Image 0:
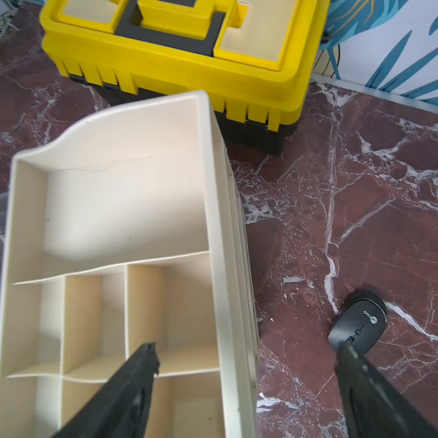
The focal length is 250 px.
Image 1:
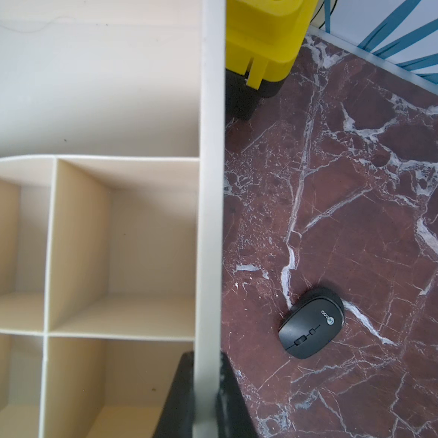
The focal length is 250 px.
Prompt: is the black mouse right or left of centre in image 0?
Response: Right.

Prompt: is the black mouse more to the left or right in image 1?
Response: Right.

